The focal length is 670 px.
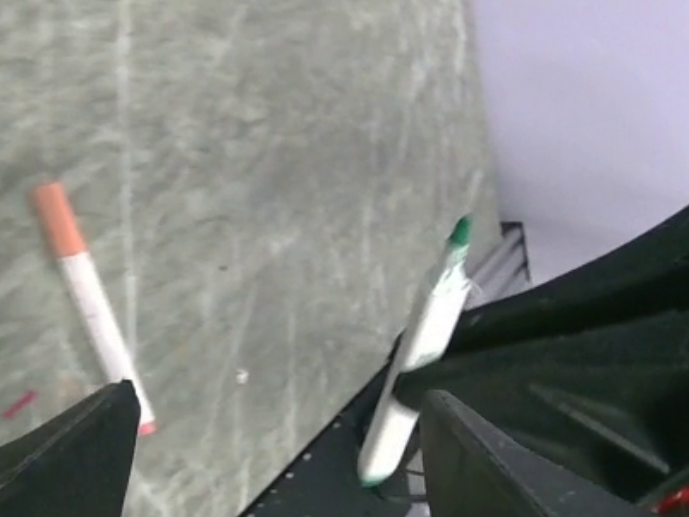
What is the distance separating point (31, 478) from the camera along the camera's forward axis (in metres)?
0.088

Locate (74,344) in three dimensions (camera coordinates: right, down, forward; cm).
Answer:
(-11.8, 3.7, 28.6)

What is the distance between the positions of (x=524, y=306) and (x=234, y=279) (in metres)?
0.214

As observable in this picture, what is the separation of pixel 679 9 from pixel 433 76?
229 mm

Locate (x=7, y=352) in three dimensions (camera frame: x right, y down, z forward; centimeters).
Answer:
(-13.5, 3.8, 26.0)

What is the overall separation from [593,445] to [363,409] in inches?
11.96

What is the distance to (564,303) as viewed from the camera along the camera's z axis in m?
0.190

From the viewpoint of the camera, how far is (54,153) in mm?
282

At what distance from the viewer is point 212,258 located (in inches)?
14.19

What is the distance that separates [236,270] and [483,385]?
21.9 centimetres

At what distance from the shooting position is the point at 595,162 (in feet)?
2.332

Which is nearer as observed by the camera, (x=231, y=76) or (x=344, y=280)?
(x=231, y=76)

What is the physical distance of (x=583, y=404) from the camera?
0.607 feet

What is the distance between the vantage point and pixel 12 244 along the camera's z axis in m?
0.264

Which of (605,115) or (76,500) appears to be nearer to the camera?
(76,500)

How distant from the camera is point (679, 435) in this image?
0.604 ft

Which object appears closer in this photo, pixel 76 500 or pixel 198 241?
pixel 76 500

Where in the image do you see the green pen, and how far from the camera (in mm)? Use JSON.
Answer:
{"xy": [439, 318], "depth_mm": 179}
